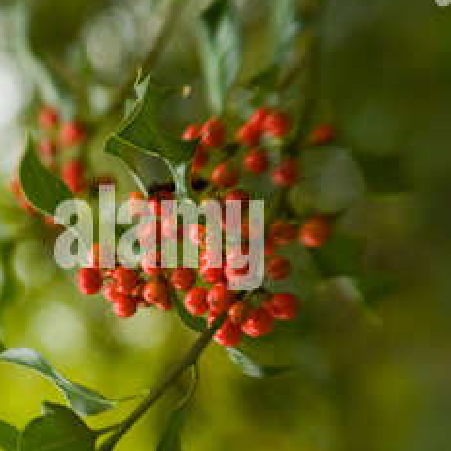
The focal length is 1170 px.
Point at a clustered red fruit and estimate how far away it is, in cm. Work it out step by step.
Position in the image: (210, 185)
Opposite edges: (90, 251), (331, 220)
Size in the image = √((331 - 90)² + (251 - 220)²) = 243 px
Physical size ≈ 7.4 cm
Depth = focal length × physical size / size in the image = 1170 × 7.4 / 243 = 35.6 cm
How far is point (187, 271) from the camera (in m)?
0.350
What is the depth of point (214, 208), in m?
0.350
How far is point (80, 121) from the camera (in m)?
0.455
